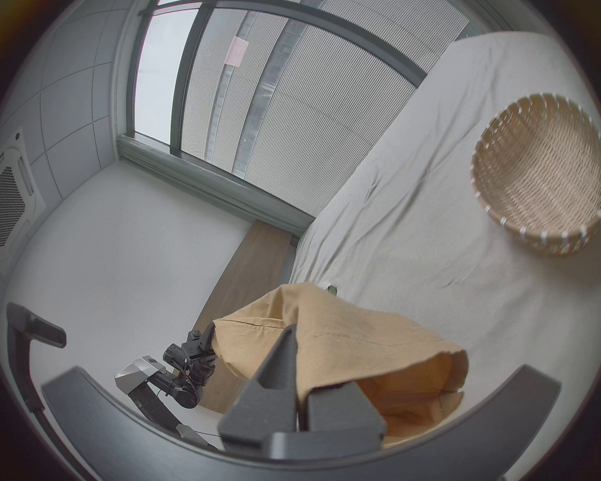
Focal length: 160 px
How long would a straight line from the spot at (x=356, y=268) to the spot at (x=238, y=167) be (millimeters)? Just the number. 1375
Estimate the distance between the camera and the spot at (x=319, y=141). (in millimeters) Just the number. 1079
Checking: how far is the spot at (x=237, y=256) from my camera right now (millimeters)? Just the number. 1241
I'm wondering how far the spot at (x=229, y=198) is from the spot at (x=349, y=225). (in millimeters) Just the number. 1148
